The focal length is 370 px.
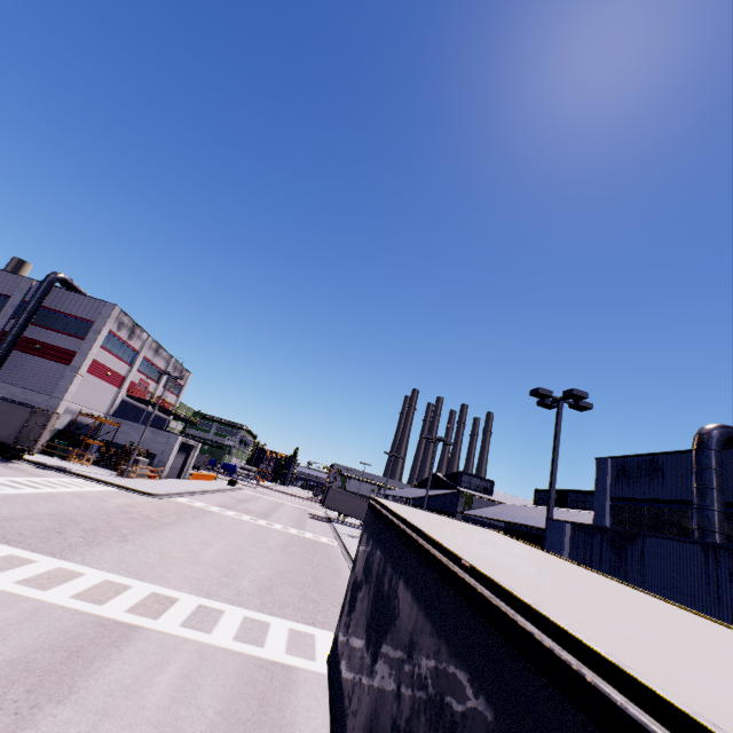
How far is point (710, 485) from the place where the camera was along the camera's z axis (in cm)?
1513

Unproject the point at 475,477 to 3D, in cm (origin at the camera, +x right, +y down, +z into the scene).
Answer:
(1464, 1480, 4906)

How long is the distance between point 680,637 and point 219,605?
12601 mm

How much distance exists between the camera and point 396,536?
4523 mm

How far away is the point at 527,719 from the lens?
162 centimetres

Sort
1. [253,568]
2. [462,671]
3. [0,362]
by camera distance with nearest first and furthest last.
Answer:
1. [462,671]
2. [253,568]
3. [0,362]

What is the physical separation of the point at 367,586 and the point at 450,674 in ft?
10.4

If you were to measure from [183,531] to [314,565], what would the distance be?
7.35 meters

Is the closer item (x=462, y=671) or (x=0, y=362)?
(x=462, y=671)

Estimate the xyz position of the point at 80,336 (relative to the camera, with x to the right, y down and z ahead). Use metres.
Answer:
(-27.36, -2.91, 35.09)

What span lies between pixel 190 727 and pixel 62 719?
6.13 ft

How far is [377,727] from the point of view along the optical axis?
10.7ft

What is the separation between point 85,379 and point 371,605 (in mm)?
41156

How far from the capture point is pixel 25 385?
33.1 metres

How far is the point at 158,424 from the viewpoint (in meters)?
53.8

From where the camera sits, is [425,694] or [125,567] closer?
[425,694]

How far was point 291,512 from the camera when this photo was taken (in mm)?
48062

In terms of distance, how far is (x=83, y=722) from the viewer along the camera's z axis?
5543 millimetres

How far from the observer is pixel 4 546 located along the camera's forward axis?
36.4 ft

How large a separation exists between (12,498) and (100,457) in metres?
24.4

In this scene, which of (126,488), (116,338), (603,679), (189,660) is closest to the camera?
(603,679)

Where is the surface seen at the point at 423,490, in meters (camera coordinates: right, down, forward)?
(8.31, 18.22, 53.75)

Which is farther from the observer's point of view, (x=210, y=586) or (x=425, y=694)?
(x=210, y=586)
